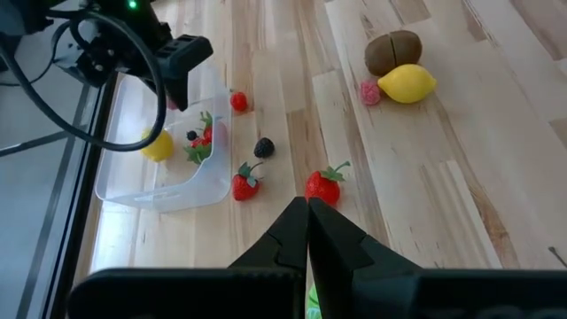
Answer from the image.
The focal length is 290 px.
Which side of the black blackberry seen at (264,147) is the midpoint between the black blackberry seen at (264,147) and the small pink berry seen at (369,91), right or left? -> right
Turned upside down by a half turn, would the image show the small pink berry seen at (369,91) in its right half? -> no
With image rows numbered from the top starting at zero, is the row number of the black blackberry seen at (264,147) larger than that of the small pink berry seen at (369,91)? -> yes
